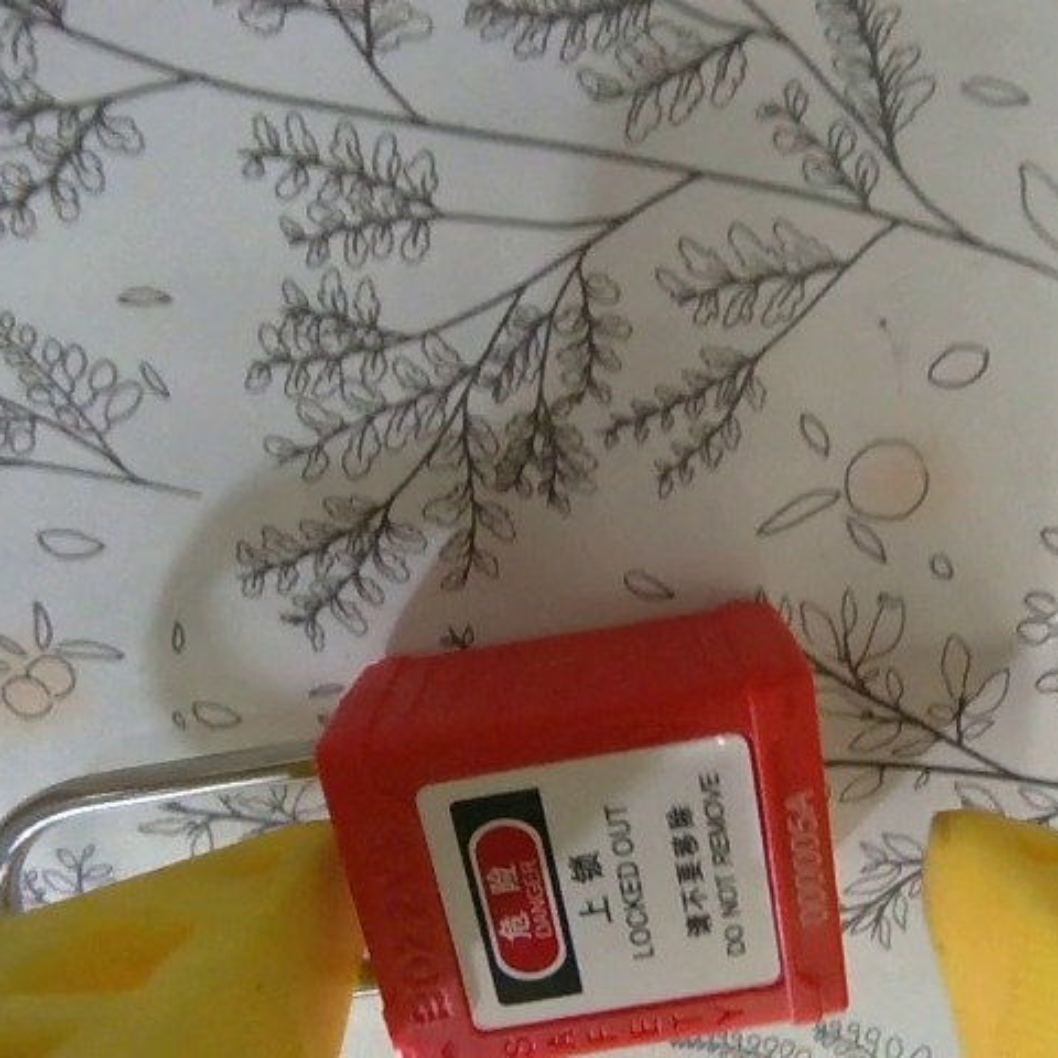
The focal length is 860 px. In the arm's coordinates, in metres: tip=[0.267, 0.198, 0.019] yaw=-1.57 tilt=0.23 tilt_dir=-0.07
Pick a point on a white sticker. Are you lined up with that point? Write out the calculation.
White sticker: at (609, 871)
Spot straight below the gripper: (647, 856)
Error right in the picture ≈ -0.003 m
Error up in the picture ≈ 0.006 m
Picture right, in the arm's axes = (cos(yaw), sin(yaw)) = (cos(-1.57), sin(-1.57)) = (0.001, -1.000)
Picture up, in the arm's axes = (-sin(yaw), cos(yaw)) = (1.000, 0.001)
Move = error right × picture right + error up × picture up = -0.003 × (0.001, -1.000) + 0.006 × (1.000, 0.001) = (0.006, 0.003) m
Goal = tip + move = (0.267, 0.198) + (0.006, 0.003) = (0.273, 0.201) m
Length of the move = √(0.006² + 0.003²) = 0.007 m
Lined up (within 0.02 m)? 0.007 < 0.02, so yes
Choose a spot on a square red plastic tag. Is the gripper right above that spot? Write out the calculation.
Square red plastic tag: at (587, 728)
Spot straight below the gripper: (647, 856)
Error right in the picture ≈ -0.005 m
Error up in the picture ≈ 0.021 m
Picture right, in the arm's axes = (cos(yaw), sin(yaw)) = (cos(-1.57), sin(-1.57)) = (0.001, -1.000)
Picture up, in the arm's axes = (-sin(yaw), cos(yaw)) = (1.000, 0.001)
Move = error right × picture right + error up × picture up = -0.005 × (0.001, -1.000) + 0.021 × (1.000, 0.001) = (0.021, 0.005) m
Goal = tip + move = (0.267, 0.198) + (0.021, 0.005) = (0.288, 0.203) m
Length of the move = √(0.021² + 0.005²) = 0.022 m
Lined up (within 0.02 m)? 0.022 ≥ 0.02, so no
